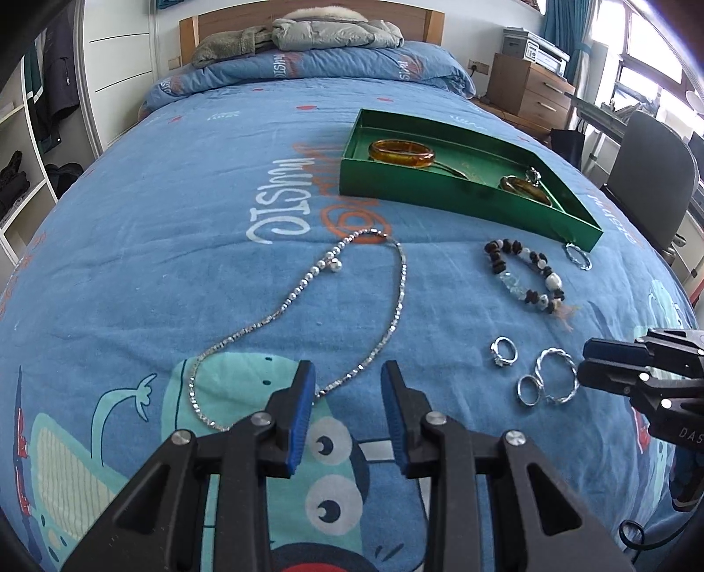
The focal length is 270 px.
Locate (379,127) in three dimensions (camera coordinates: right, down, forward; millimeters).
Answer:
(48, -257, 353)

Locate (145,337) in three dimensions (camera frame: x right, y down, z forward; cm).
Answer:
(-13.2, 2.7, 13.8)

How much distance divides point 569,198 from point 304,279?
356 mm

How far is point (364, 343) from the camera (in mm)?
148

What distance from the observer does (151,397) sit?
0.387 ft

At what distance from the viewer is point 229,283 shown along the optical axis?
0.165 metres

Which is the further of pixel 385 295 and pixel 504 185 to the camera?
pixel 504 185

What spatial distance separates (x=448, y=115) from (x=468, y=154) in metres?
0.321

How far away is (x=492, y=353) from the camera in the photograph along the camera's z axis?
0.476ft

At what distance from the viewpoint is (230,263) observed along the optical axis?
0.573 ft

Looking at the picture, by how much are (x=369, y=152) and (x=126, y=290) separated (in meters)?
0.271

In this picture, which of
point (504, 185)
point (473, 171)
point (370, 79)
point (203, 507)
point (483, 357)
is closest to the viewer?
point (203, 507)

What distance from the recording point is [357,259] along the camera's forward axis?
0.181 metres

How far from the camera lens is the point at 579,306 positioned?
167mm

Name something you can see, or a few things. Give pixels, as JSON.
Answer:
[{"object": "silver necklace", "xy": [397, 303]}]

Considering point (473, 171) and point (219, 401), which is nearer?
point (219, 401)

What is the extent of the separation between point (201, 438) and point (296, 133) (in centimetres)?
39.0

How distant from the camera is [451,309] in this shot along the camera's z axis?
16.2 centimetres
